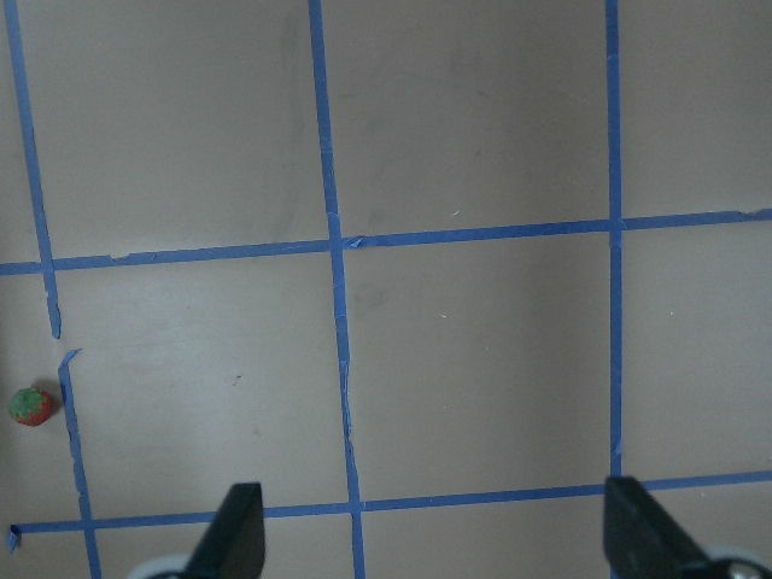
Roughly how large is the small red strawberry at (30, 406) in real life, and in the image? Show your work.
True span ~ 3.0 cm
Edges: (25, 424), (36, 389)
Span in pixels = sqrt((36 - 25)**2 + (424 - 389)**2) = 37 px
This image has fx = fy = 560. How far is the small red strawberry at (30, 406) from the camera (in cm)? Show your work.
Distance = focal length * true span / span in pixels = 560 * 3.0 / 37 = 45.4 cm
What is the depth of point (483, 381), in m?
0.490
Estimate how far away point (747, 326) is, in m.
0.485
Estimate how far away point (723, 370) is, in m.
0.491
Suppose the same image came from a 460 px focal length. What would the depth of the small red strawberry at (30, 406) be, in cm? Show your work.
Distance = focal length * true span / span in pixels = 460 * 3.0 / 37 = 37.3 cm
